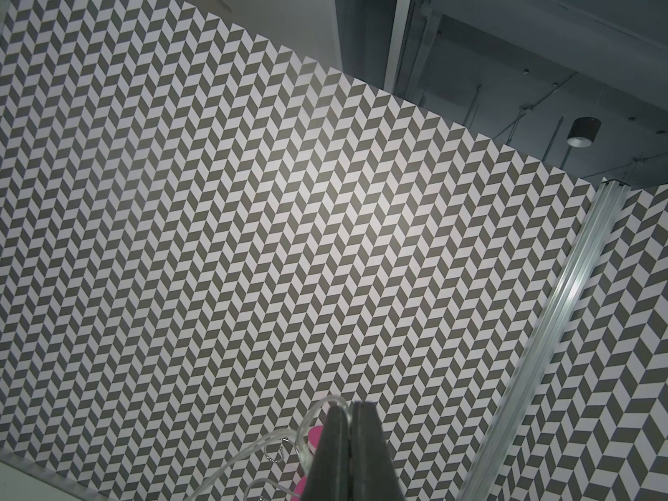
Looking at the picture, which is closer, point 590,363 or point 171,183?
point 590,363

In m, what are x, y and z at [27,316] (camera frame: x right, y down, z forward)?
(-0.612, 0.123, 0.548)

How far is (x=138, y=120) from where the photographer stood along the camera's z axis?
53.4 cm

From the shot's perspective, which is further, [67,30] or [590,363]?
[67,30]

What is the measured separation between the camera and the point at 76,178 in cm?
54.3

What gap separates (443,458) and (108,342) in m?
0.677

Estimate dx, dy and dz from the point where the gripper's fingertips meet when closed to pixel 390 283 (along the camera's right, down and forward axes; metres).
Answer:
(0.106, 0.005, 0.423)

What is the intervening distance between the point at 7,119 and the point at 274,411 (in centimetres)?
73.7

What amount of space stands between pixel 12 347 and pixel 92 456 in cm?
25.9

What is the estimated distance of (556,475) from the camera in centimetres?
39.6

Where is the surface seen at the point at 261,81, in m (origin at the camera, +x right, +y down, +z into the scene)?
(-0.134, -0.290, 0.524)

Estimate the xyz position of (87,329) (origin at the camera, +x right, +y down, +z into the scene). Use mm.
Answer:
(-489, 146, 544)

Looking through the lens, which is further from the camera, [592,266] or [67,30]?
[67,30]

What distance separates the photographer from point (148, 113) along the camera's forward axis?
1.748ft

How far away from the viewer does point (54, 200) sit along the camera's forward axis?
1.789 ft

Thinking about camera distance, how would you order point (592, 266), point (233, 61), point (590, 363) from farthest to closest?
point (233, 61)
point (592, 266)
point (590, 363)

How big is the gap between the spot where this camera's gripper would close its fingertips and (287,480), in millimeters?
567

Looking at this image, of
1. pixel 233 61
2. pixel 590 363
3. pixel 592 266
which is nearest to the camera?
pixel 590 363

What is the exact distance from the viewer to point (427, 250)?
1.684 ft

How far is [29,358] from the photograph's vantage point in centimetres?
54.7

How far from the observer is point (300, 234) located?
52.4cm

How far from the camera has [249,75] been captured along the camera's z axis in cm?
52.4

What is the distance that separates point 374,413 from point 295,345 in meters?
0.470

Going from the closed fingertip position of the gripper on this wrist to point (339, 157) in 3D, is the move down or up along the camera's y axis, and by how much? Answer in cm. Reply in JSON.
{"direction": "up", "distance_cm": 21.2}

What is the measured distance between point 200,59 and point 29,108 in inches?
13.63

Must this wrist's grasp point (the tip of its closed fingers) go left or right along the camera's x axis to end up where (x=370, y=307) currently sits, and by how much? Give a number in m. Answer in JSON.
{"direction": "right", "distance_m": 0.069}

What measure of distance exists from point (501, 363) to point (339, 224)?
378 mm
